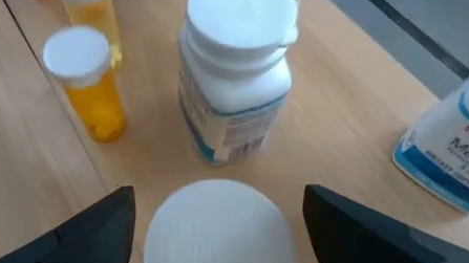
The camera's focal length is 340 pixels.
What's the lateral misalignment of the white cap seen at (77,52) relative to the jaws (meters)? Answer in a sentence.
I'd say 0.054 m left.

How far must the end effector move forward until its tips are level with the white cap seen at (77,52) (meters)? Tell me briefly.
0.035 m in the pointing direction.

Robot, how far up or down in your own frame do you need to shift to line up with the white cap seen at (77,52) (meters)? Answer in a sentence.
You need 0.042 m up.

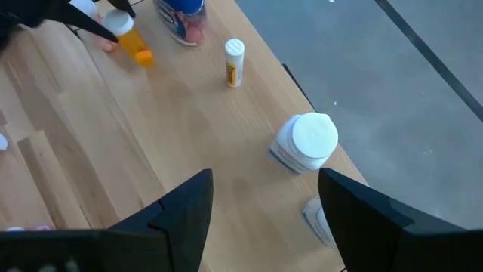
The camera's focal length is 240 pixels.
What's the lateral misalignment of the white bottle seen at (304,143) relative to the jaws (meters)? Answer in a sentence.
I'd say 0.036 m right.

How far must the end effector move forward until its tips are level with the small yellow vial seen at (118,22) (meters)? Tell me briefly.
0.157 m in the pointing direction.

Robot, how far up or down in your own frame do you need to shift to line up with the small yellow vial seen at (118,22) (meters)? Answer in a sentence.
You need 0.076 m up.

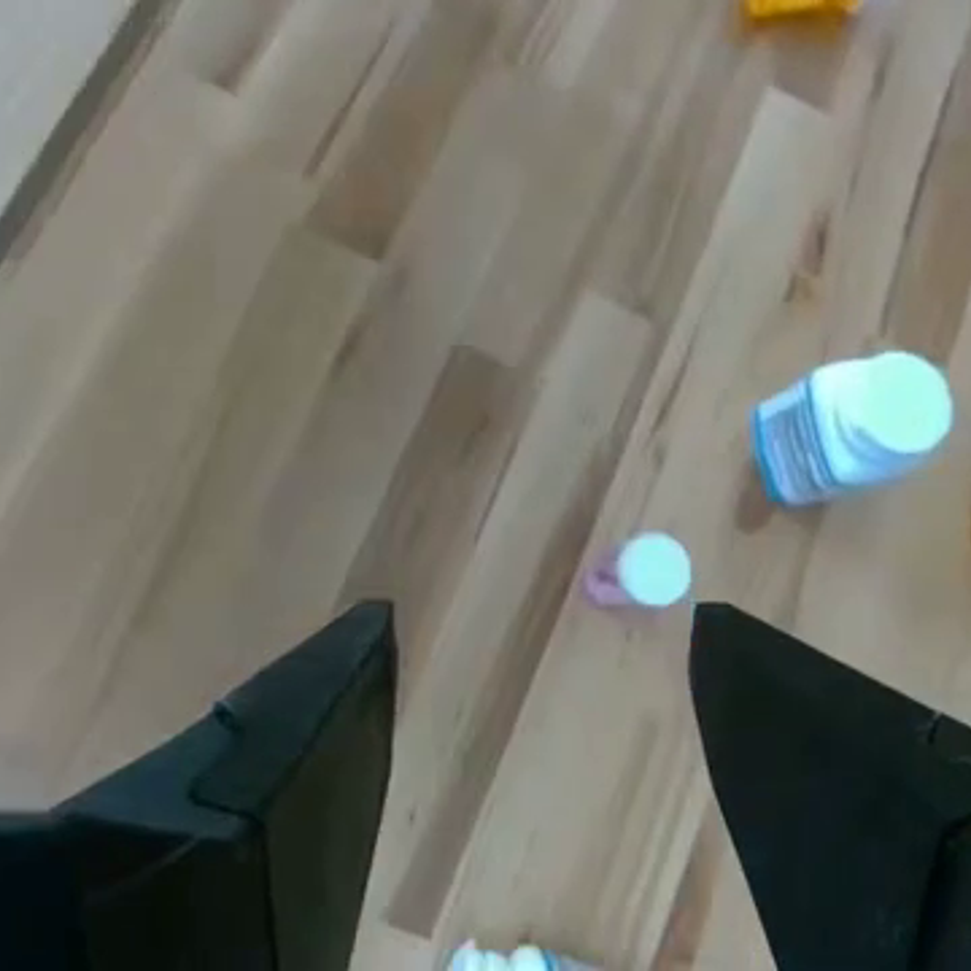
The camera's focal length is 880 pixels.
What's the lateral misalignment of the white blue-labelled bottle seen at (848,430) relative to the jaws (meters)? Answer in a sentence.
I'd say 0.126 m right.

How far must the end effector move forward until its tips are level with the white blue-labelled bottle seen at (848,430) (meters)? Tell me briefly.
0.218 m in the pointing direction.

